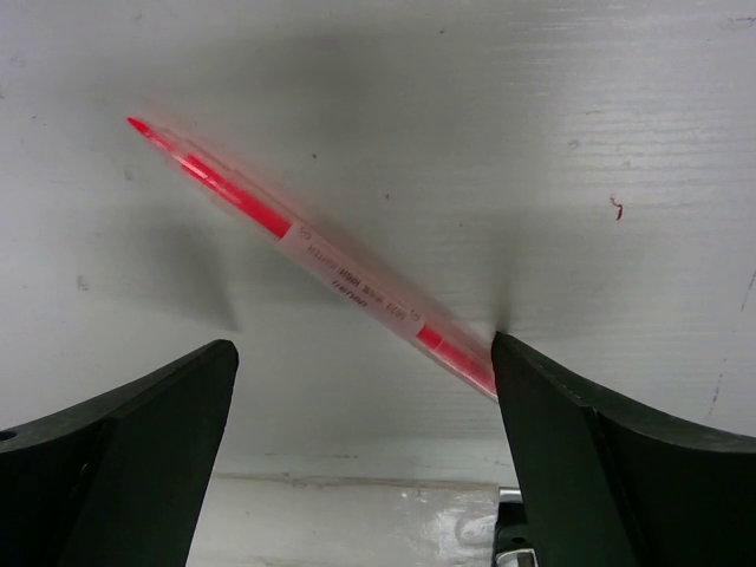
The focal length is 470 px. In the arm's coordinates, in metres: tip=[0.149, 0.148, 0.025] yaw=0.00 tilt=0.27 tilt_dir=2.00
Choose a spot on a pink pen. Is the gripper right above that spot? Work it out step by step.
Pink pen: at (429, 331)
Going straight down, the gripper lands at: (365, 336)
Error right in the picture: about 0.020 m
Error up in the picture: about 0.007 m
Picture right, in the arm's axes = (cos(yaw), sin(yaw)) = (cos(0.00), sin(0.00)) = (1.000, 0.000)
Picture up, in the arm's axes = (-sin(yaw), cos(yaw)) = (0.000, 1.000)
Move = error right * picture right + error up * picture up = 0.020 * (1.000, 0.000) + 0.007 * (0.000, 1.000) = (0.020, 0.007) m
Target = tip + move = (0.149, 0.148) + (0.020, 0.007) = (0.169, 0.155) m
Length of the move = sqrt(0.020^2 + 0.007^2) = 0.021 m
Lined up (within 0.02 m)? 0.021 >= 0.02, so no
